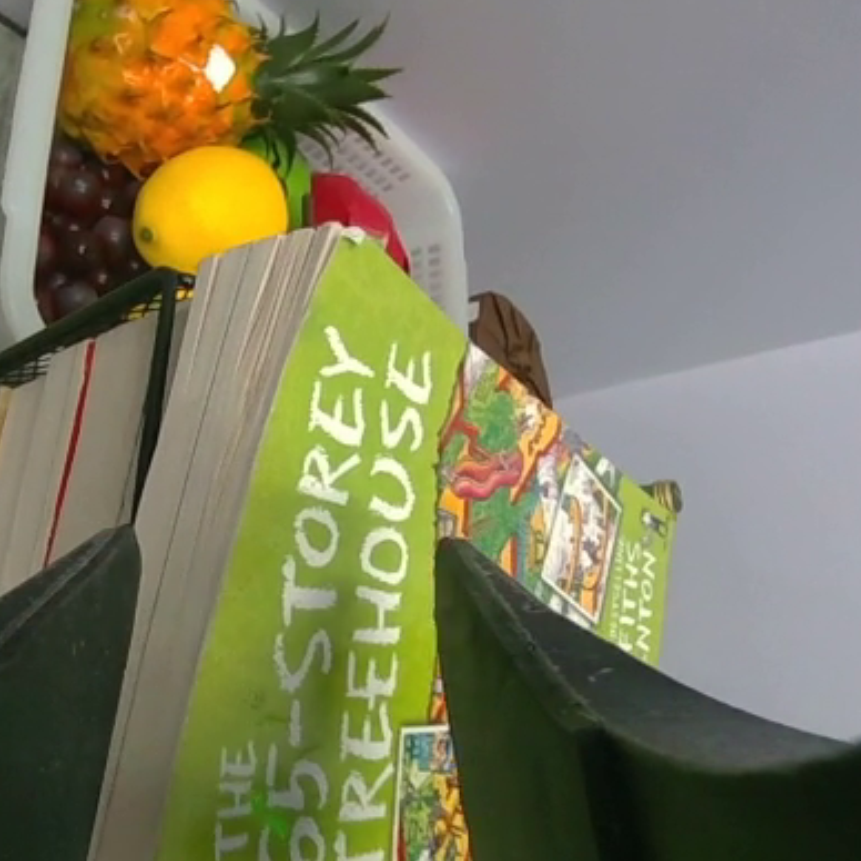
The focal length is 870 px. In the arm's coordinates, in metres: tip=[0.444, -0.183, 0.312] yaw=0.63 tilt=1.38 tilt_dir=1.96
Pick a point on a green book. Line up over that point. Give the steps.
Green book: pixel (285, 815)
Spot straight below the gripper: (256, 558)
Error right in the image ≈ 0.019 m
Error up in the image ≈ -0.041 m
Image right, in the arm's axes = (cos(yaw), sin(yaw)) = (cos(0.63), sin(0.63)) = (0.808, 0.589)
Image up, in the arm's axes = (-sin(yaw), cos(yaw)) = (-0.589, 0.808)
Move = error right × image right + error up × image up = 0.019 × (0.808, 0.589) + (-0.041) × (-0.589, 0.808) = (0.040, -0.022) m
Goal = tip + move = (0.444, -0.183) + (0.040, -0.022) = (0.484, -0.205) m
Distance to move = √(0.040² + (-0.022)²) = 0.046 m
Lined up before moving (within 0.02 m)? 0.046 ≥ 0.02, so no
